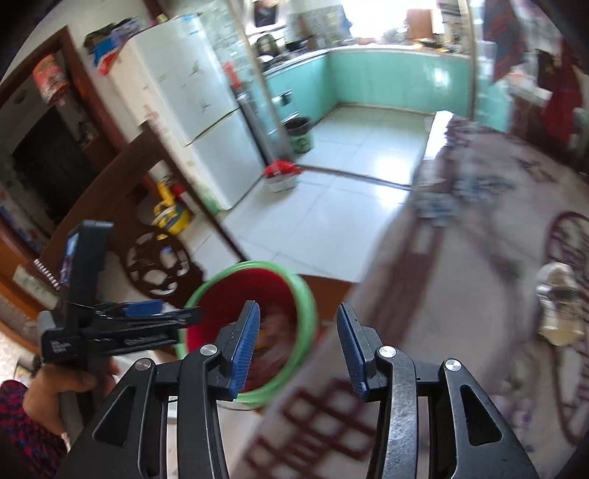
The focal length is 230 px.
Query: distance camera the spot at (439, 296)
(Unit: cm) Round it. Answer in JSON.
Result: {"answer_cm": 20}
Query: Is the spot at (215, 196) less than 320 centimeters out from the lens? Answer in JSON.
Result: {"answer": true}
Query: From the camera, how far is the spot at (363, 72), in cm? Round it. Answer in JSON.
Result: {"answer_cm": 183}
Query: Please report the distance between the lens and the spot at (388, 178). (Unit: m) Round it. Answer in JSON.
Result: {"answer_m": 1.38}
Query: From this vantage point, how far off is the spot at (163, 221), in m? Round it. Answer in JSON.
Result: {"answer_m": 1.53}
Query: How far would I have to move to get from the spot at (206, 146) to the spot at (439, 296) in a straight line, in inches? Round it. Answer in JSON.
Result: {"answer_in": 57}
